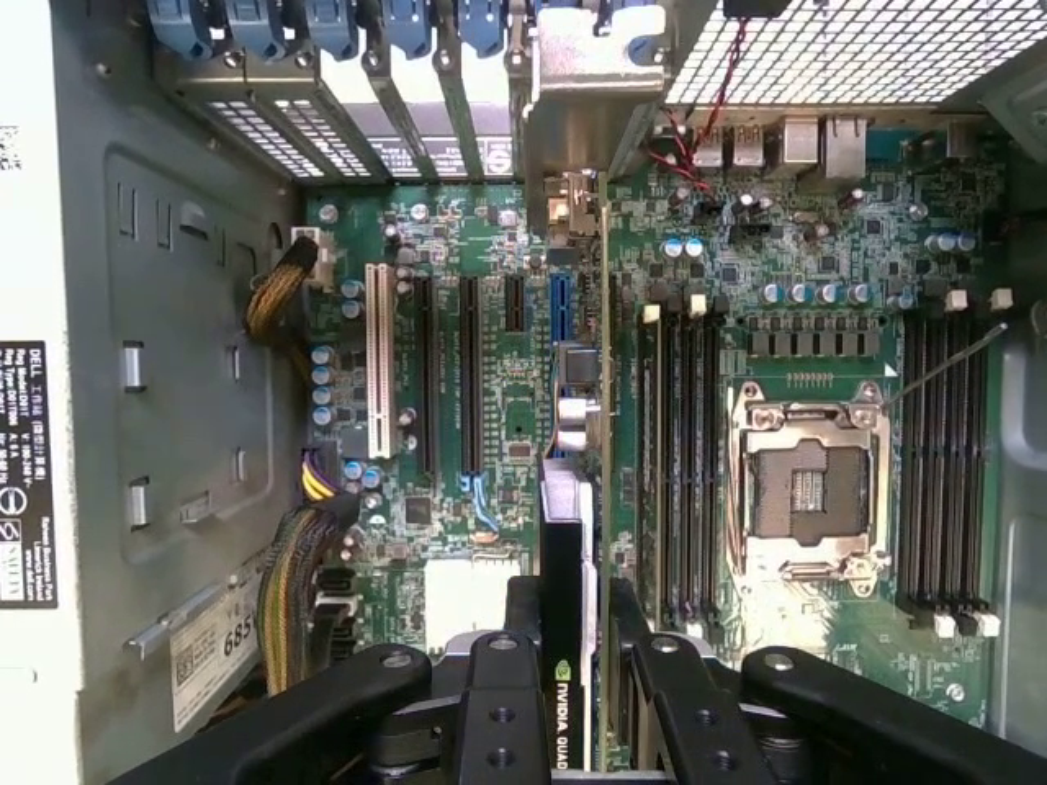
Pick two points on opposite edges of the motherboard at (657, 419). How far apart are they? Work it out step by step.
Physical size ≈ 31.6 cm
Endpoints: (311, 409), (994, 430)
Size in the image = sqrt((994 - 311)^2 + (430 - 409)^2) = 683 px
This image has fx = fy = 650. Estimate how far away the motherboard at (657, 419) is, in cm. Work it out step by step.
Depth = focal length * physical size / size in the image = 650 * 31.6 / 683 = 30.1 cm
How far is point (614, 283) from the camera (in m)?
0.287
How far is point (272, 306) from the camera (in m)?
0.231
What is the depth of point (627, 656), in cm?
11.9
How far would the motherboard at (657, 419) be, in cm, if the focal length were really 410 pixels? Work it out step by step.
Depth = focal length * physical size / size in the image = 410 * 31.6 / 683 = 19.0 cm
